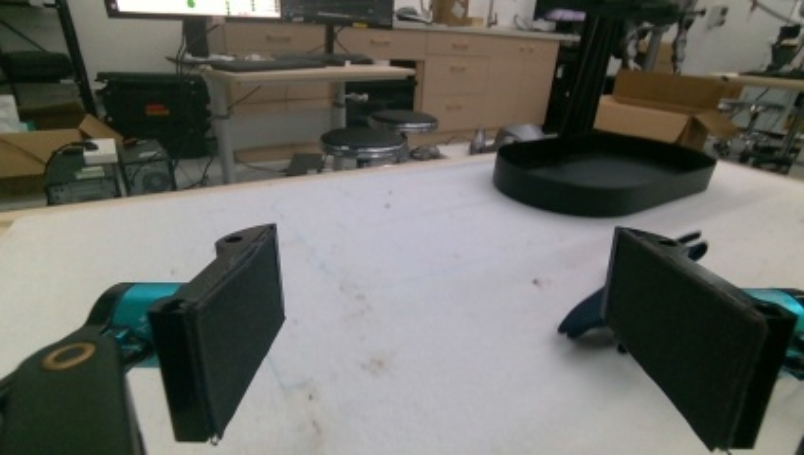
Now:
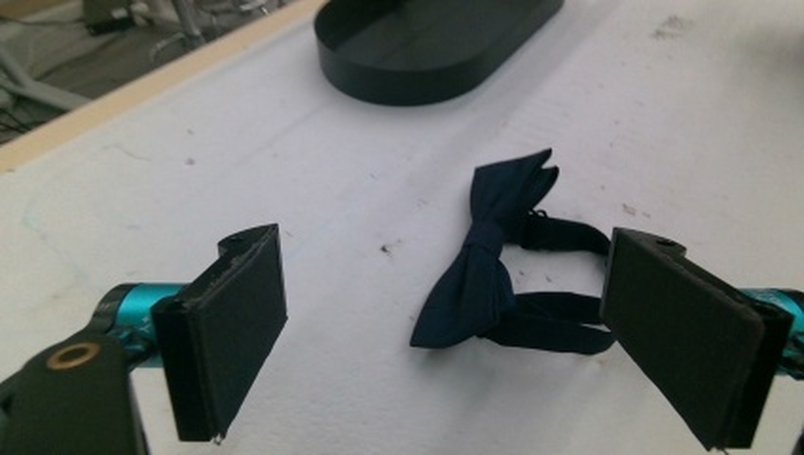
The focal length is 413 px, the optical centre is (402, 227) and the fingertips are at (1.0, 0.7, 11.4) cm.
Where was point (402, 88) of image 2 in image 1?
[560, 197]
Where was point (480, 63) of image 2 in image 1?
[629, 196]
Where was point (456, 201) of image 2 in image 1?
[598, 272]
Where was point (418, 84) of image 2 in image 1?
[571, 197]
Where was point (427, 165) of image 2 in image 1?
[575, 247]
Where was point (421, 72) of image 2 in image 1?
[579, 188]
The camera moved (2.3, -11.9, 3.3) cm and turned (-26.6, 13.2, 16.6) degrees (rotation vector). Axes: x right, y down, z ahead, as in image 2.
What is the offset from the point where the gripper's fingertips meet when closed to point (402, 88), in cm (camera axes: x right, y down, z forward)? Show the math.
Match in image 1: (560, 197)
Lens distortion: small
With the camera's turn undone = (560, 197) rotated by (26.6, -13.2, -16.6) degrees = (429, -46)
Parallax in y = -46 - 88 = -134 px
Pixels from centre = -46 - 227 = -273 px
Depth = (focal length * move down - pixels from centre * move ahead) / parallax = (413 * (-11.9) - (-273) * 3.3) / (-134) = (-4914.7 - (-900.9)) / (-134) = -4013.8 / (-134) = 30.0 cm
Right of the camera = (x - centre x) * depth / focal length = (402 - 402) * 30.0 / 413 = 0.0 cm
Down from the camera = (y - centre y) * depth / focal length = (88 - 227) * 30.0 / 413 = -10.1 cm
Offset = (right, down, depth) - fingertips = (0.0, -10.1, 30.0) - (1.0, 0.7, 11.4) = (-1.0, -10.8, 18.6) cm
Between the fingers? no
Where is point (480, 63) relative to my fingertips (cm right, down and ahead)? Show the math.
Match in image 1: (629, 196)
Lens distortion: small
With the camera's turn undone = (629, 196) rotated by (26.6, -13.2, -16.6) degrees = (498, -65)
Parallax in y = -65 - 63 = -128 px
Pixels from centre = -65 - 227 = -292 px
Depth = (focal length * move down - pixels from centre * move ahead) / parallax = (413 * (-11.9) - (-292) * 3.3) / (-128) = (-4914.7 - (-963.6)) / (-128) = -3951.1 / (-128) = 30.9 cm
Right of the camera = (x - centre x) * depth / focal length = (480 - 402) * 30.9 / 413 = 5.8 cm
Down from the camera = (y - centre y) * depth / focal length = (63 - 227) * 30.9 / 413 = -12.3 cm
Offset = (right, down, depth) - fingertips = (5.8, -12.3, 30.9) - (1.0, 0.7, 11.4) = (4.8, -13.0, 19.5) cm
Between the fingers? no
